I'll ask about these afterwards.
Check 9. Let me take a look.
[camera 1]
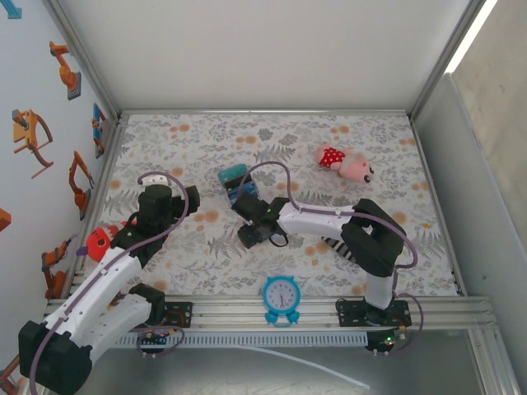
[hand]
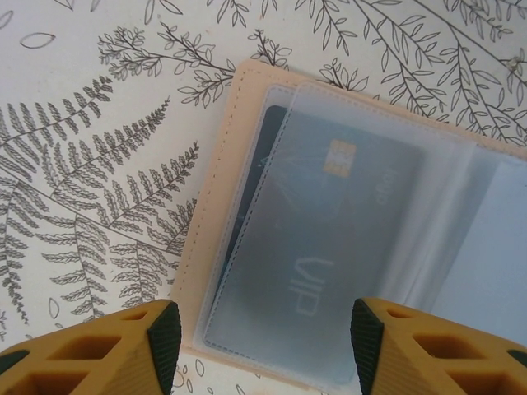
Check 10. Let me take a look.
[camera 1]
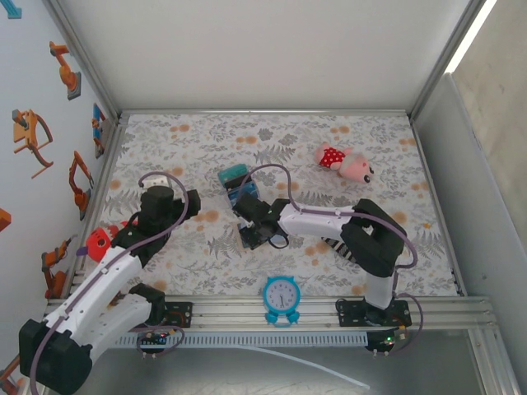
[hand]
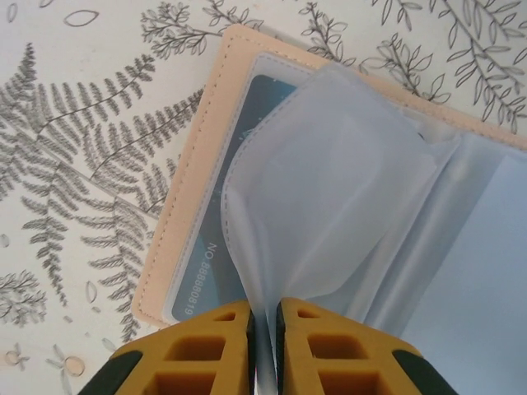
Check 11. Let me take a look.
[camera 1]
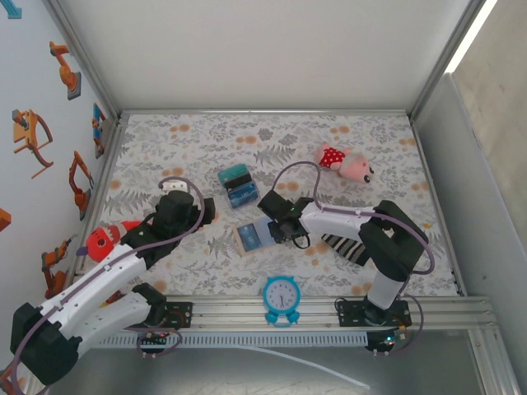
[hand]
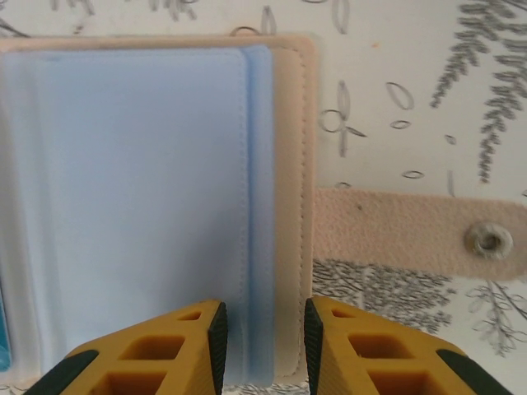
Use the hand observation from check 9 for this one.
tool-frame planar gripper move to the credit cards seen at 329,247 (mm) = 22 right; 8 up
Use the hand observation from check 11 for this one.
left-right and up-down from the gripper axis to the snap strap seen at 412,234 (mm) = 45 right; 17 up
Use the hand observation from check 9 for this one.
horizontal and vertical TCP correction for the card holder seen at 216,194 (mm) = 18 left; 22 up
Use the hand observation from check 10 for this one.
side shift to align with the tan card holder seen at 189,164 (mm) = 26 left
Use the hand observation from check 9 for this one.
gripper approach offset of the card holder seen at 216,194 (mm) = 34
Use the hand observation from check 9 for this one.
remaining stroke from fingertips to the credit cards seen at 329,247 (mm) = 22
